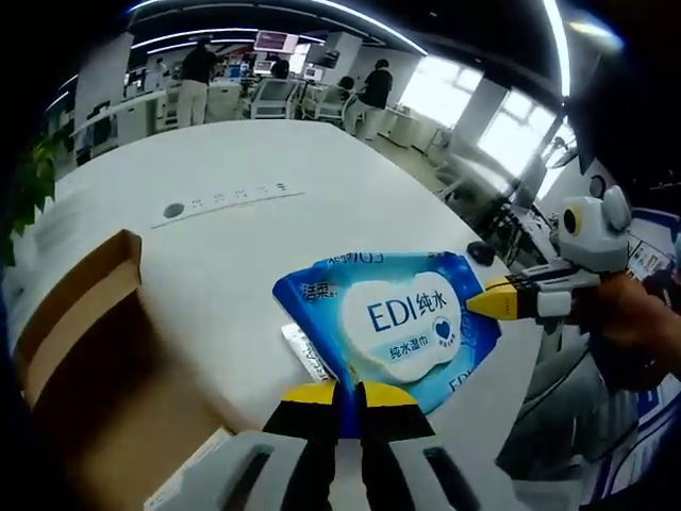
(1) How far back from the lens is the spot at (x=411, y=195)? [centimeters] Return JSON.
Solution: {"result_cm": 57.6}
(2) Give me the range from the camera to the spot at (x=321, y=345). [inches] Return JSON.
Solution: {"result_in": 4.2}
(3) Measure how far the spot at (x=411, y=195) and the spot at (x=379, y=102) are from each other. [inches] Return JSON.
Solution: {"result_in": 108.5}
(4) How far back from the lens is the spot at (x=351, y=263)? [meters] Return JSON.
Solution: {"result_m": 0.140}
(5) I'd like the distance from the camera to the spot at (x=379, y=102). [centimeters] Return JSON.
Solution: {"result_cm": 232.2}
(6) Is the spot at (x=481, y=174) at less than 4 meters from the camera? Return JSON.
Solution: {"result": true}
